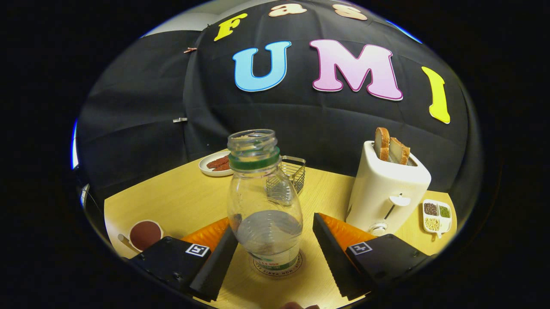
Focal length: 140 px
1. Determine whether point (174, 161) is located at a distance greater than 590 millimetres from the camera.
yes
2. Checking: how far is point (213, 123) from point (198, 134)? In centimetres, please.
19.9 centimetres
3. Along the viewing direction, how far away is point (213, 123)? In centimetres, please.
78.8 centimetres
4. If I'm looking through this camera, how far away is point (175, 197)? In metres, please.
0.330 metres
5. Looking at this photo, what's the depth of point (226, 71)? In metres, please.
0.584 metres
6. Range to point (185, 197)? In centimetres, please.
33.8 centimetres
